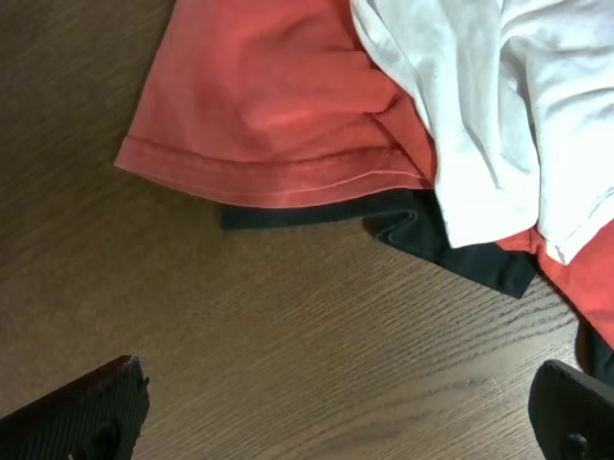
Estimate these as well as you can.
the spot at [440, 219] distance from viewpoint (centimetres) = 19.3
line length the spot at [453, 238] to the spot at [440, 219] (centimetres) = 1.1
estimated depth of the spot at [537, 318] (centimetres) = 20.1
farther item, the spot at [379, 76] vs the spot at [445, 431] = spot at [445, 431]
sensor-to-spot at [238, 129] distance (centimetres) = 20.0
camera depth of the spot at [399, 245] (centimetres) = 19.8
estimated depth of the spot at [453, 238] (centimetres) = 18.8
